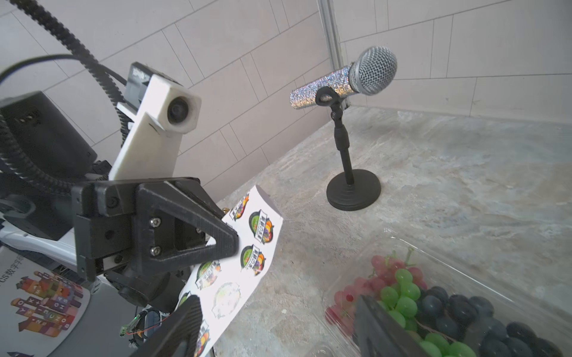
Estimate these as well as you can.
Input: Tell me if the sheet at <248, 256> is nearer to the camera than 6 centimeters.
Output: No.
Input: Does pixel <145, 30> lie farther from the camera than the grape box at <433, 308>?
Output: Yes.
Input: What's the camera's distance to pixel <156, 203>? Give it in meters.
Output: 0.144 meters.
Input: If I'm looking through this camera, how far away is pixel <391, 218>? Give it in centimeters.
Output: 37.0 centimeters.
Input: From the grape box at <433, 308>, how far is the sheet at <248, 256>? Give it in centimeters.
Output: 20.9 centimeters.
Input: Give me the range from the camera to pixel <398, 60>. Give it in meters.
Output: 0.546 meters.
